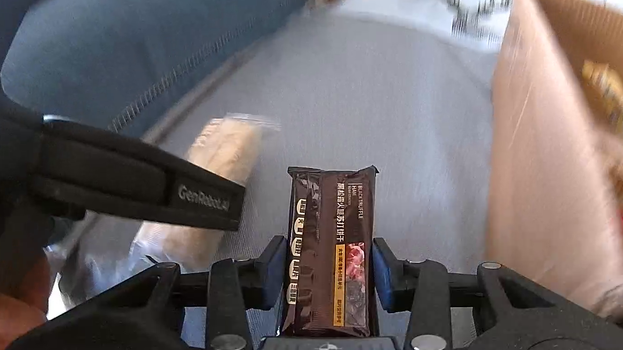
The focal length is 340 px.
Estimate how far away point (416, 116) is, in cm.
30.8
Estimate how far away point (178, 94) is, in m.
0.311
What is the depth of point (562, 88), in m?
0.136
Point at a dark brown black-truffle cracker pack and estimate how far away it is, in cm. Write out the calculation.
Pixel: (328, 282)
Endpoints: (289, 251), (369, 251)
Span in pixels = 369 - 289 = 80 px
Real span ≈ 2.9 cm
Depth = focal length × real span / span in pixels = 340 × 2.9 / 80 = 12.3 cm
